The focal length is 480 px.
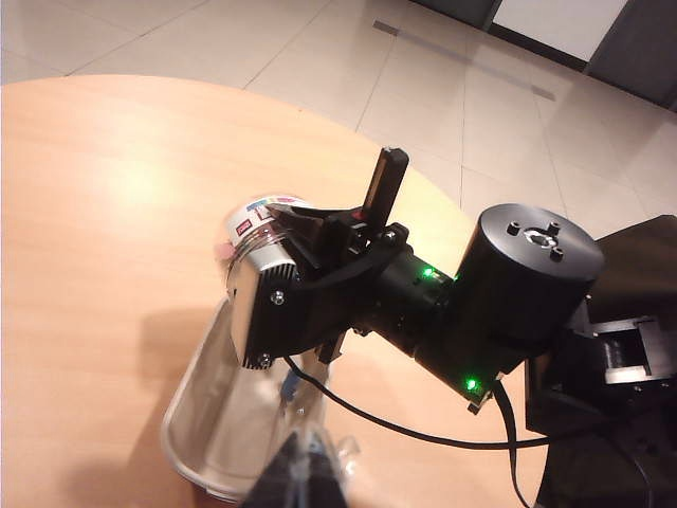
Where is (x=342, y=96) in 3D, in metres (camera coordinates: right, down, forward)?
(-0.029, -0.868, 2.632)

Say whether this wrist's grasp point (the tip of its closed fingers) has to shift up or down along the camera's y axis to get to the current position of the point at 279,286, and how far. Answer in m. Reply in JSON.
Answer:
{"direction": "up", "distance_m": 0.022}

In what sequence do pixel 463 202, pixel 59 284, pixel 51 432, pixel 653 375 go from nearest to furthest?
1. pixel 653 375
2. pixel 51 432
3. pixel 59 284
4. pixel 463 202

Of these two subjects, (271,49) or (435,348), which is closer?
(435,348)

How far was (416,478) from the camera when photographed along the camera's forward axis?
426 millimetres

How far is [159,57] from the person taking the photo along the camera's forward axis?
231.2cm

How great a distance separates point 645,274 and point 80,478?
0.75 metres

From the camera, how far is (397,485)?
416mm

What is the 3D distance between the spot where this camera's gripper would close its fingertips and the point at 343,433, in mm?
362

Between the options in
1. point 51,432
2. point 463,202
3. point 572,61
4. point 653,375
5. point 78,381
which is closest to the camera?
point 653,375

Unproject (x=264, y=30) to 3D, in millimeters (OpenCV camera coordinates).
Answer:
(-505, -1378, 2951)

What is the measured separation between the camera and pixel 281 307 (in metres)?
0.25

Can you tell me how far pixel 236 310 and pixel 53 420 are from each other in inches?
8.66

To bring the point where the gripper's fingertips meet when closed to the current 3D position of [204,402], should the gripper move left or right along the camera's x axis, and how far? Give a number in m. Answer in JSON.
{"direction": "left", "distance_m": 0.112}

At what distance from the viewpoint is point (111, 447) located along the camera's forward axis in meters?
0.37

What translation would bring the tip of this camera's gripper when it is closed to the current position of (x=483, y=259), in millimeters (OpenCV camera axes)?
(75, -36, 138)

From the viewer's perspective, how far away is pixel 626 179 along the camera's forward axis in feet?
9.83

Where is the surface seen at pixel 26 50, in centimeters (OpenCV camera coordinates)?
(-134.9, -86.3, 201.8)

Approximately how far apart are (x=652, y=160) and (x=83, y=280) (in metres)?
3.81

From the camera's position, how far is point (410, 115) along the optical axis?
2.72 meters

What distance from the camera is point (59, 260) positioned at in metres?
0.47

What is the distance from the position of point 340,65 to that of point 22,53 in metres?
1.63

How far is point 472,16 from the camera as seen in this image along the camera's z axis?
413.2 centimetres

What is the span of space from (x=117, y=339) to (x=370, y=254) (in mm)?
269

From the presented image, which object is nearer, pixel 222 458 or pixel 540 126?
pixel 222 458

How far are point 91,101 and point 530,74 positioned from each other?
3895 mm
